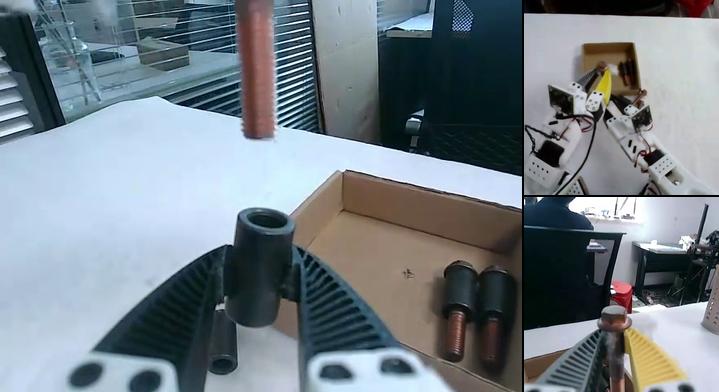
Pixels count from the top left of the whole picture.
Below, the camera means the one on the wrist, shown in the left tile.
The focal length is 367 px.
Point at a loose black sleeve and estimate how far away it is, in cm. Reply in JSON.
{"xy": [222, 352], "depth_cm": 20.5}
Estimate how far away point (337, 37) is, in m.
1.126
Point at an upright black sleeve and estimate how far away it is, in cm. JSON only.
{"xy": [261, 261], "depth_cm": 11.4}
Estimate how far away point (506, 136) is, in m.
0.666
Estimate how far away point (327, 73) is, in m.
1.134
